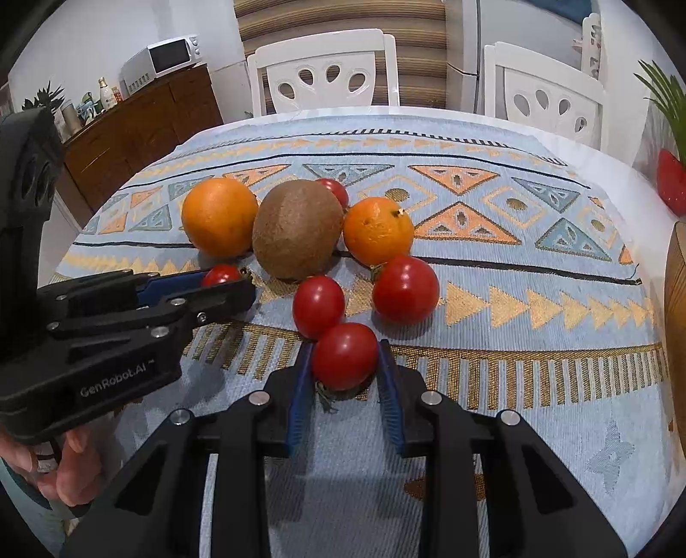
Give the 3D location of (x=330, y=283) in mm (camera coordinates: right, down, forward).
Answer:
(-6, 0, 127)

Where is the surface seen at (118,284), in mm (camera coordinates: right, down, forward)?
(-125, 0, 108)

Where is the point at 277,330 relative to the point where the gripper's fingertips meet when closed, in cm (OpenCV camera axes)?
(-3.7, -1.1, 1.0)

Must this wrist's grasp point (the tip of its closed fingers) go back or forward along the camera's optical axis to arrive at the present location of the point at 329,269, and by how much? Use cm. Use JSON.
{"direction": "forward", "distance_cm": 3.2}

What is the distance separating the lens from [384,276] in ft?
0.400

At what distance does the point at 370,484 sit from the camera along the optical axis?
0.088 metres

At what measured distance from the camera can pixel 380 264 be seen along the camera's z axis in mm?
131

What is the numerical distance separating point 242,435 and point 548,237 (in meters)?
0.218

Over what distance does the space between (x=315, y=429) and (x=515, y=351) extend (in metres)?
0.106

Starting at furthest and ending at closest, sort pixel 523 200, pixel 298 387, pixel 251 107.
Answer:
1. pixel 251 107
2. pixel 523 200
3. pixel 298 387

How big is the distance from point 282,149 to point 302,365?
0.840 feet

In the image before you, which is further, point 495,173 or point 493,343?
point 495,173

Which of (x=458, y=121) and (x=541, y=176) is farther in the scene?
(x=458, y=121)

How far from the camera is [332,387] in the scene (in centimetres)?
10.7

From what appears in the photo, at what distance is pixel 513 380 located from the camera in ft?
0.344

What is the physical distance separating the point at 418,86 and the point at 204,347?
1.712 m

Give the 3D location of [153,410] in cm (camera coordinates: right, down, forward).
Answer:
(-11.2, 7.5, 11.3)

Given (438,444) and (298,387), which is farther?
(298,387)

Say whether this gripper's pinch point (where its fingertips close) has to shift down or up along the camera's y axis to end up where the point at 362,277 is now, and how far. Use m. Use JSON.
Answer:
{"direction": "up", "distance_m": 0.040}

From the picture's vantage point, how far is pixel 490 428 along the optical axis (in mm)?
63

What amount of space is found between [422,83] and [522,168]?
4.892 ft

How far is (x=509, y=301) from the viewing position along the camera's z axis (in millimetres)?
131

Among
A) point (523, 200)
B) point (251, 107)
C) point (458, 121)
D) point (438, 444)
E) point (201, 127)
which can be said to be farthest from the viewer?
point (251, 107)

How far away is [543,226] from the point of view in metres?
0.160

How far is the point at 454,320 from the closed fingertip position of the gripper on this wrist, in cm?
6.0

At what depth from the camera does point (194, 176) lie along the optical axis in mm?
277

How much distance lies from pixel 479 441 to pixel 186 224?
0.617ft
